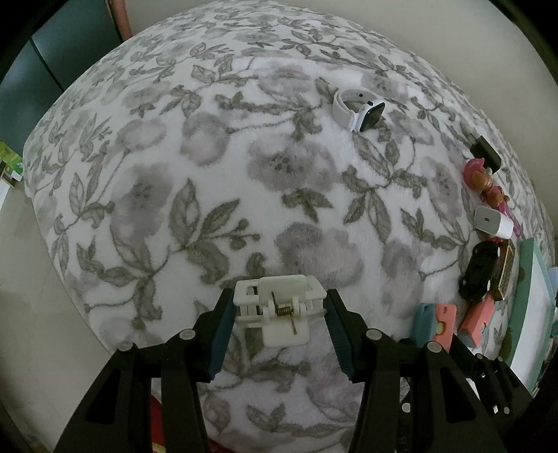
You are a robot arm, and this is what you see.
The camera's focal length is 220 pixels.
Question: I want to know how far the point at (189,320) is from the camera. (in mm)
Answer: ~134 millimeters.

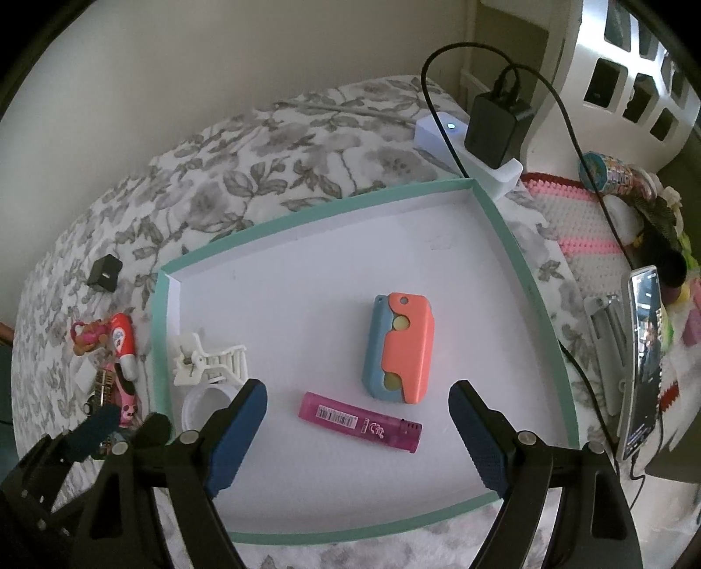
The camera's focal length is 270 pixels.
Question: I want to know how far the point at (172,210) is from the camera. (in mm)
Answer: ~254 millimeters.

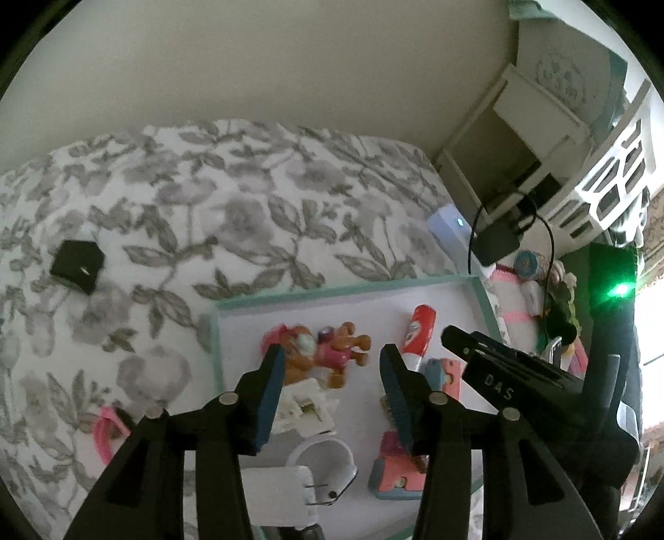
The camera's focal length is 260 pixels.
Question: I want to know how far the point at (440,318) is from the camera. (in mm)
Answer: ~267 millimeters.

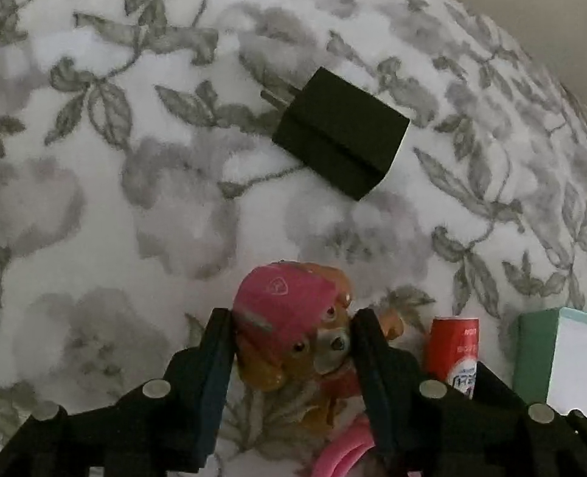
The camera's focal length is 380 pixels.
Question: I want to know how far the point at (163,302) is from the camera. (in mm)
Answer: ~139 millimeters.

